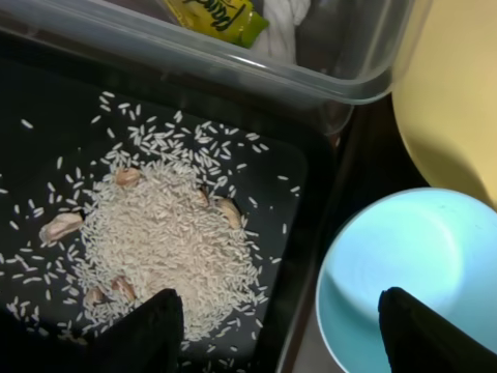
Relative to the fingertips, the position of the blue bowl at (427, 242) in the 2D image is higher.
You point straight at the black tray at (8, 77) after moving 0.17 m left and 0.04 m up.
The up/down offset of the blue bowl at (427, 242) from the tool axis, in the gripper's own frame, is 0.06 m down.
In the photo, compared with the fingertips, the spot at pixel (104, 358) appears lower.
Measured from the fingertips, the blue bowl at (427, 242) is 0.17 m away.
